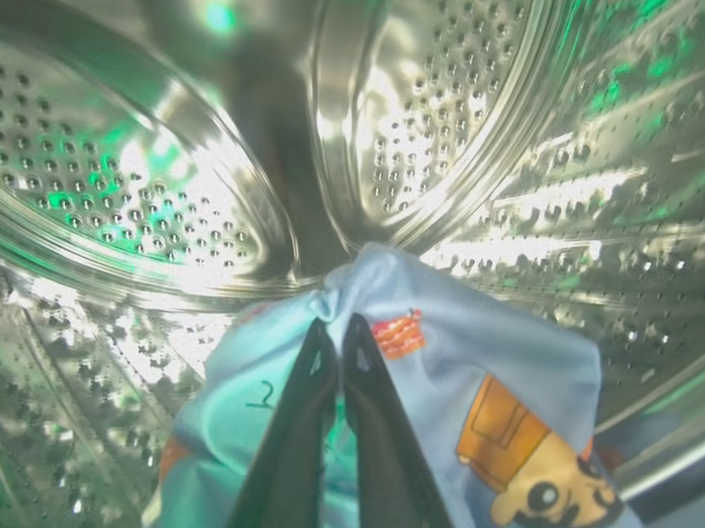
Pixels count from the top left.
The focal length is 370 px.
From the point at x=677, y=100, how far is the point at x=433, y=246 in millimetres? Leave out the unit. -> 187
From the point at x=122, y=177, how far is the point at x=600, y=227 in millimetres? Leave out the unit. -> 341
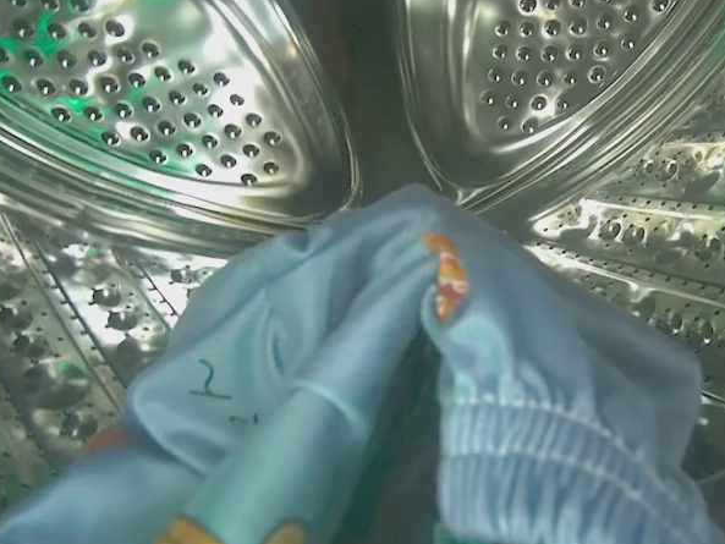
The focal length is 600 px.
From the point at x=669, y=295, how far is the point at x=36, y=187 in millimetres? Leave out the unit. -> 340
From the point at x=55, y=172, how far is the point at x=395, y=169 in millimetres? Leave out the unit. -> 190
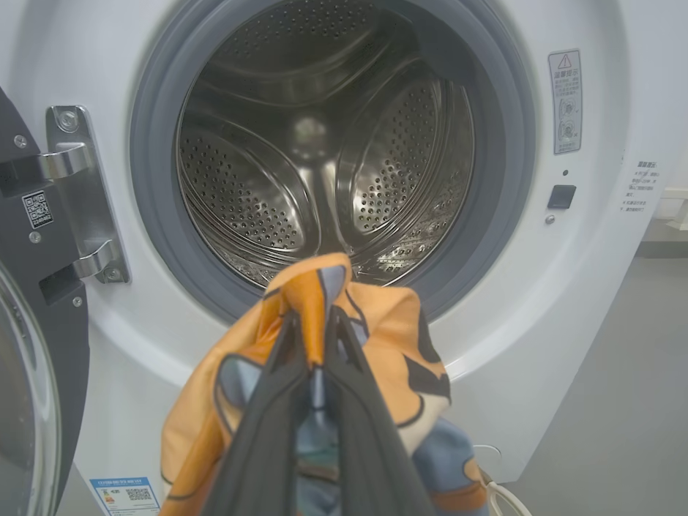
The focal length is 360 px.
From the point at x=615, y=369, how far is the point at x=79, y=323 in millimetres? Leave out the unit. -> 977
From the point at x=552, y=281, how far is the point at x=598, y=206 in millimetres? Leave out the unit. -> 80
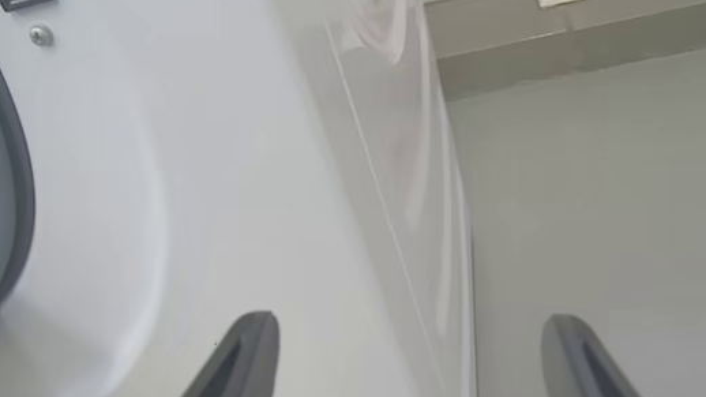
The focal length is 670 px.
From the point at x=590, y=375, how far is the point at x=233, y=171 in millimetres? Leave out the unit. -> 207
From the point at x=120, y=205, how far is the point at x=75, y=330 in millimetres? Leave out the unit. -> 99
